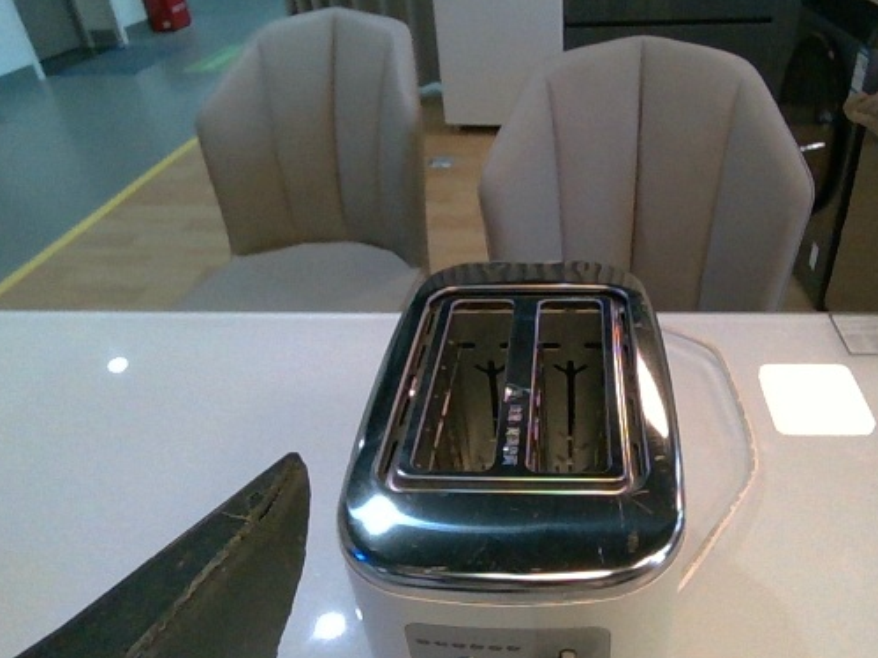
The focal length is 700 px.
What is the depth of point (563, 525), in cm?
28.0
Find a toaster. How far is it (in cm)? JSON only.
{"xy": [512, 497], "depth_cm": 29.4}
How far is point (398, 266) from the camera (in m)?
1.459
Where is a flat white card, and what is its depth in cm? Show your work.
Pixel: (815, 398)
Edge pixels: (766, 400), (864, 400)
Span in the image = 864 - 766 = 98 px
Real span ~ 9.2 cm
Depth = focal length * real span / span in the image = 700 * 9.2 / 98 = 65.7 cm
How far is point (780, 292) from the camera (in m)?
1.102
